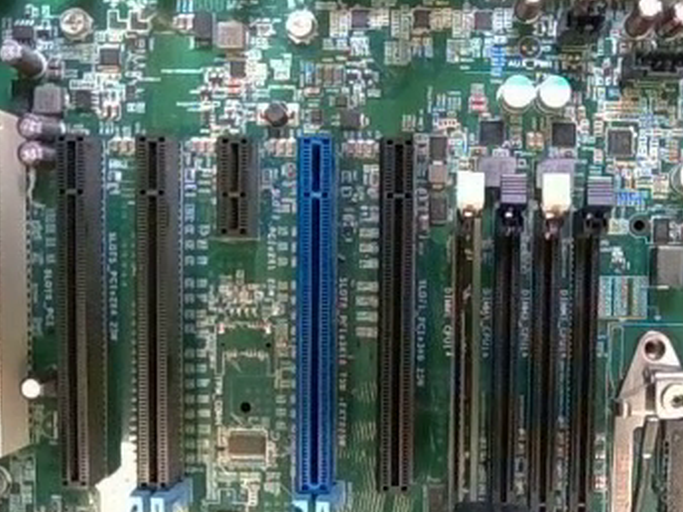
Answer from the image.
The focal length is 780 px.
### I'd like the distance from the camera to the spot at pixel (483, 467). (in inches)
It's 8.0 inches away.

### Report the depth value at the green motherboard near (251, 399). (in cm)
The depth is 21.1 centimetres.

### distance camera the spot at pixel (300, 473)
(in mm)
199 millimetres from the camera.

